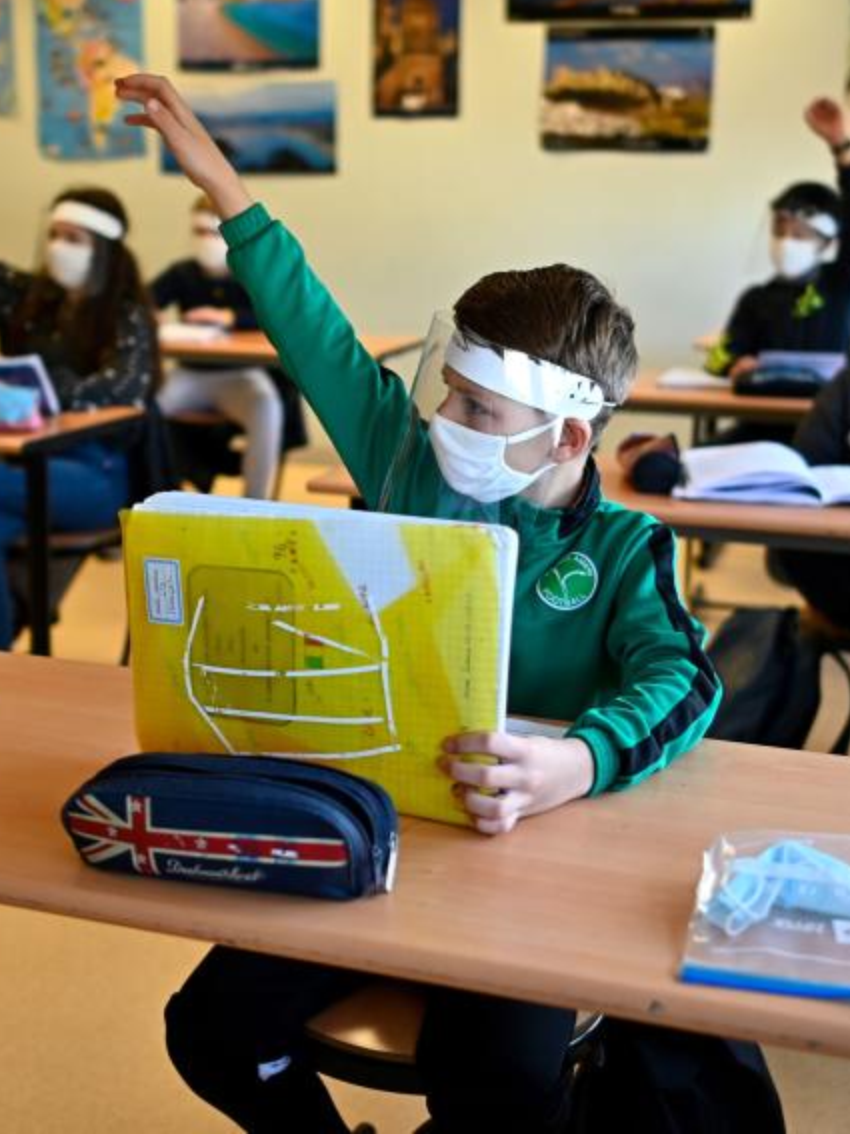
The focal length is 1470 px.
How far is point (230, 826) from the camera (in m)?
1.10
